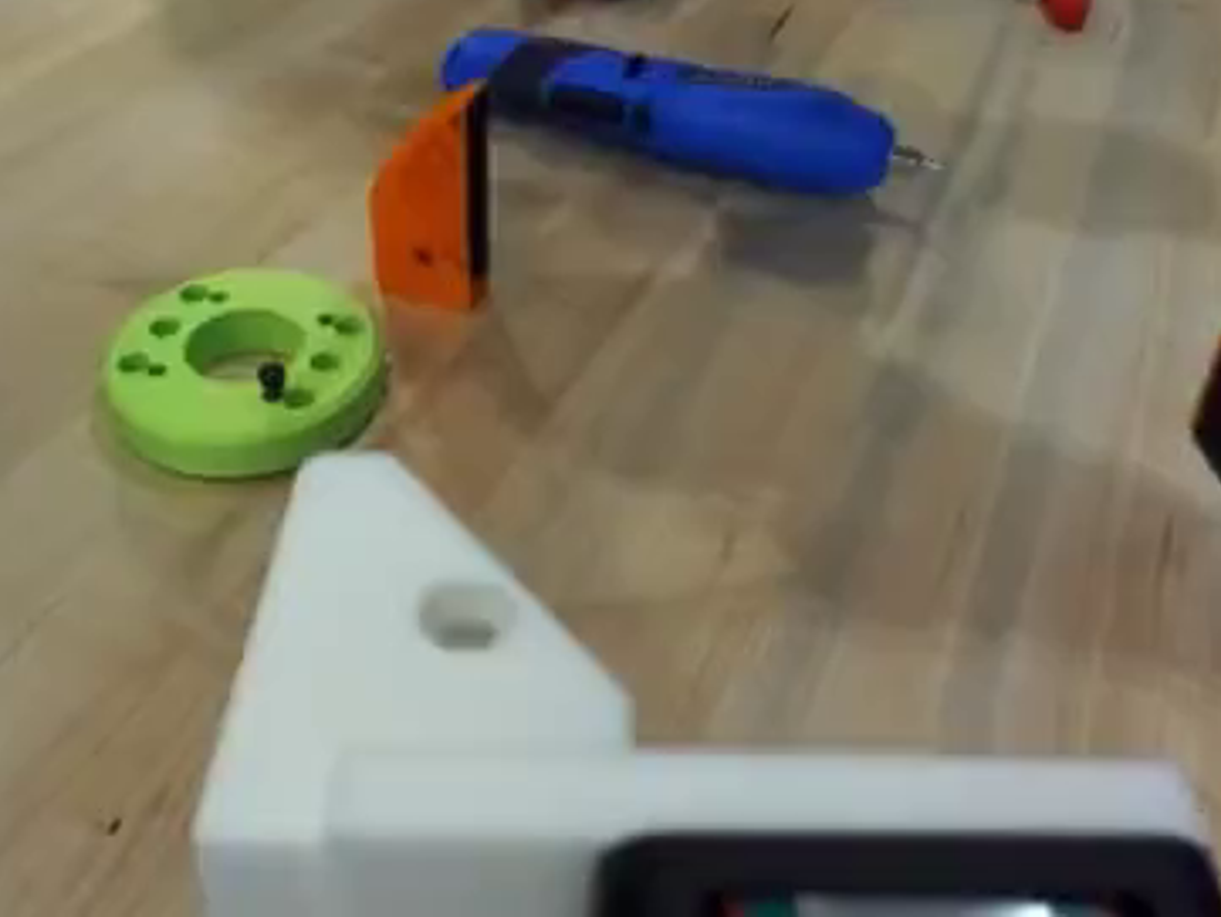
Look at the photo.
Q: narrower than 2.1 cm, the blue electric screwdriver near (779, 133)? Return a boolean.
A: false
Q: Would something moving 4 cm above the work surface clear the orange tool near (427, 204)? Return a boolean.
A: false
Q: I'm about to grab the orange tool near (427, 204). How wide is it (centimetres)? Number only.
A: 4.1
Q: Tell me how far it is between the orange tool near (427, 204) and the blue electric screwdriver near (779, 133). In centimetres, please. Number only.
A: 16.0
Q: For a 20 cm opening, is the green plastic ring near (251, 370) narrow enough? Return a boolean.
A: true
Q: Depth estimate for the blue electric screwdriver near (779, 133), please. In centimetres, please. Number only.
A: 51.6
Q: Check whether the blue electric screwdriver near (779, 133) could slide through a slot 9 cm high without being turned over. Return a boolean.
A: true
